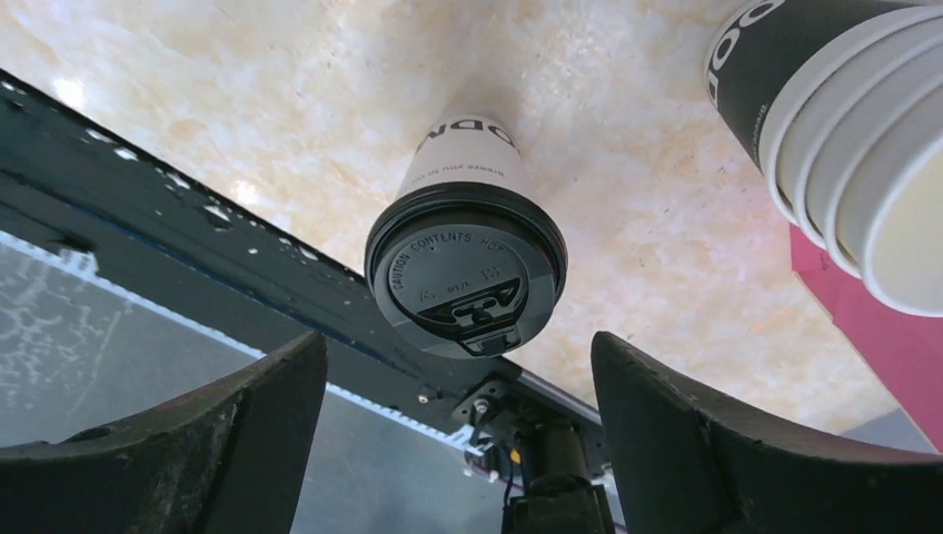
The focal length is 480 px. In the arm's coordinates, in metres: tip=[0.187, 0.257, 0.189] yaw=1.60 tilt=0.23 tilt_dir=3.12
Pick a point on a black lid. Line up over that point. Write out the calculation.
Black lid: at (466, 249)
Spot straight below the gripper: (459, 244)
Offset right in the picture ≈ 0.003 m
Offset up in the picture ≈ -0.002 m
Picture right, in the arm's axes = (cos(yaw), sin(yaw)) = (cos(1.60), sin(1.60)) = (-0.029, 1.000)
Picture up, in the arm's axes = (-sin(yaw), cos(yaw)) = (-1.000, -0.029)
Move = offset right · picture right + offset up · picture up = 0.003 · (-0.029, 1.000) + (-0.002) · (-1.000, -0.029) = (0.002, 0.003) m
New position = tip + move = (0.187, 0.257) + (0.002, 0.003) = (0.189, 0.260) m
Length of the move = √(0.002² + 0.003²) = 0.004 m
Lined up before moving (within 0.02 m)? 0.004 < 0.02, so yes
